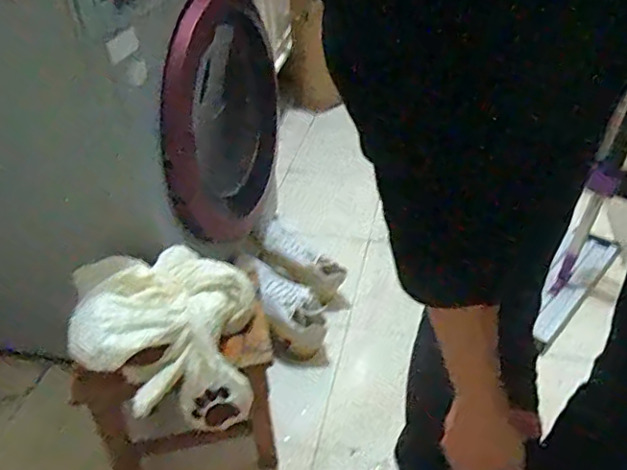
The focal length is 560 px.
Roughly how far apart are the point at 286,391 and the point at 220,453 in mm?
182

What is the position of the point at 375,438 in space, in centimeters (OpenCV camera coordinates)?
(11.4, 37.5, 105.8)

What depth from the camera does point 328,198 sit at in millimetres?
1415

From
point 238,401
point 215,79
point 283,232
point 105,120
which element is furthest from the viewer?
point 283,232

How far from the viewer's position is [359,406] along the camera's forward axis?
43.43 inches

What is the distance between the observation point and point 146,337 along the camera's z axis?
751mm

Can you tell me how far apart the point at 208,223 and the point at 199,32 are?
14.47 inches

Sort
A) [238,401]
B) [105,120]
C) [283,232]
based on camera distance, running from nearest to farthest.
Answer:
[238,401] < [105,120] < [283,232]

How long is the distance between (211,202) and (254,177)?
145 millimetres

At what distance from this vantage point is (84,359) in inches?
28.88

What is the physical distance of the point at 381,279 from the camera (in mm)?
1338

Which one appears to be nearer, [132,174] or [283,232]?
[132,174]

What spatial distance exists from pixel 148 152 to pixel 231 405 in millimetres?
446

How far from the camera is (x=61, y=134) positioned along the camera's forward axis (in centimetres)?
83.1

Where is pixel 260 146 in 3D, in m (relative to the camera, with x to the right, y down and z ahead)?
(-0.117, -0.198, 1.241)

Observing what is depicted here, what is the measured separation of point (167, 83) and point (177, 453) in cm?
61.8

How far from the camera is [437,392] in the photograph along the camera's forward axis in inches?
29.18

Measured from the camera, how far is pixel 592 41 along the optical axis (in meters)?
0.434

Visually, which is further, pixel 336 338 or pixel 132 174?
pixel 336 338

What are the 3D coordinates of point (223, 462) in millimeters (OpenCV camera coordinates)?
(-157, 394, 985)

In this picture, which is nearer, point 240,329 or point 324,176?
point 240,329

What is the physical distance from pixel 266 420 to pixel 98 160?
1.830ft

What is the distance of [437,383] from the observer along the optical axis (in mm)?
745
